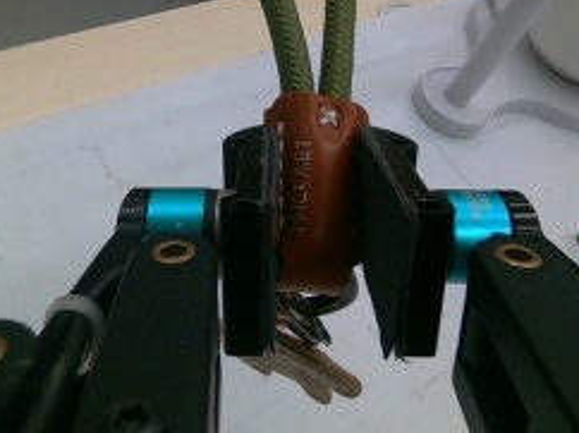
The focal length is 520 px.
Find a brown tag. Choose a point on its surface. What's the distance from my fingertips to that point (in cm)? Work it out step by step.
Where the fingertips would meet: pixel (310, 180), depth ≈ 11.4 cm
Brown tag: pixel (319, 120), depth ≈ 11.1 cm
Ahead = object depth − fingertip depth = 11.1 − 11.4 = -0.3 cm
Right of the fingertips ≈ 0.2 cm
Down from the fingertips ≈ -1.3 cm
Straight-line distance = √(ahead² + right² + down²) = √((-0.3)² + 0.2² + (-1.3)²) = 1.3 cm
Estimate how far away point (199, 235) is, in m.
0.074
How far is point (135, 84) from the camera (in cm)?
35.8
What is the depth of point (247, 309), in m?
0.081
